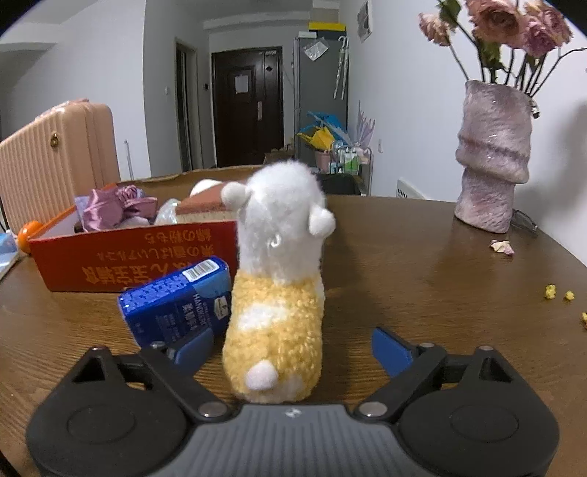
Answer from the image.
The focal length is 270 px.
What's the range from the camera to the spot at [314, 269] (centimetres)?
Close to 14.3 cm.
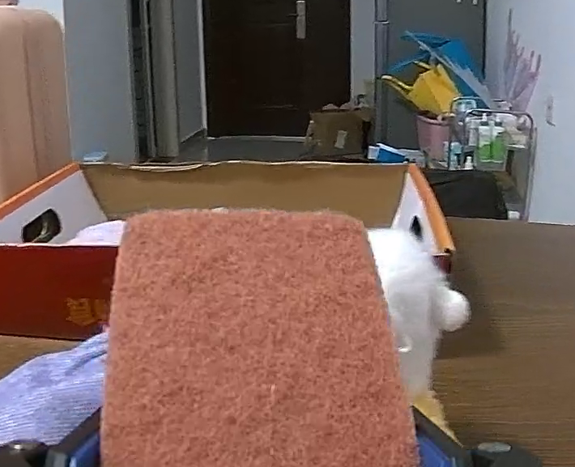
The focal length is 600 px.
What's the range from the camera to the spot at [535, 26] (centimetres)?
Close to 186.7 cm.
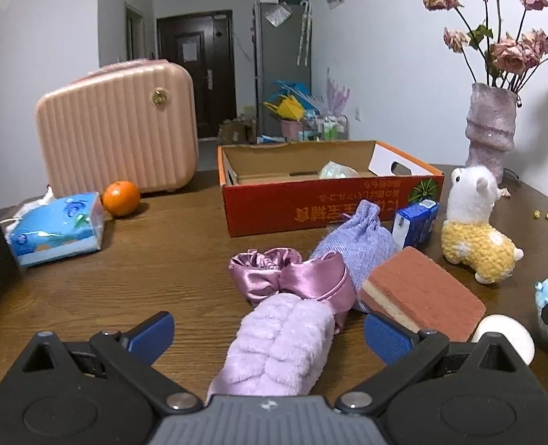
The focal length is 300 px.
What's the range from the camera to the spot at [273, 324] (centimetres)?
Close to 18.4 cm.
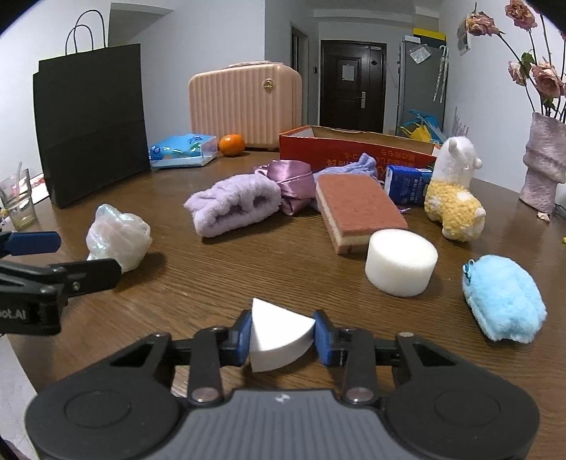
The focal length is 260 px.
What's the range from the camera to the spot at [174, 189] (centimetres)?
Close to 40.8 cm.
